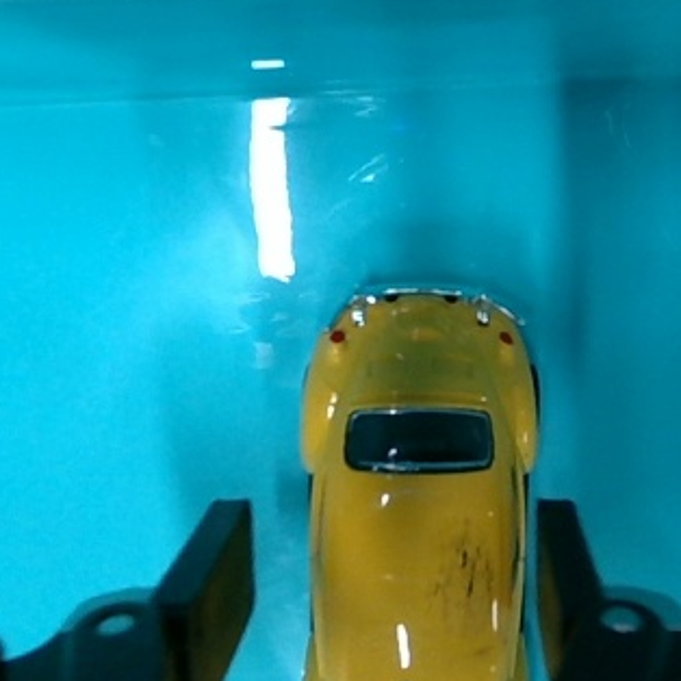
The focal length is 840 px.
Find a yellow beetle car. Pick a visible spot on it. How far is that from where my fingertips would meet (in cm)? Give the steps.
Where the fingertips would meet: pixel (392, 541), depth ≈ 16.4 cm
Yellow beetle car: pixel (417, 528), depth ≈ 13.8 cm
Forward = object depth - fingertip depth = 13.8 - 16.4 = -2.6 cm
Right of the fingertips ≈ 0.6 cm
Down from the fingertips ≈ -1.2 cm
Total distance = √(forward² + right² + down²) = √((-2.6)² + 0.6² + (-1.2)²) = 2.9 cm
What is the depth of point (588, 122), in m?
0.17
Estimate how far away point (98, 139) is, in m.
0.17
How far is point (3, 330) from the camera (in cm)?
17.7
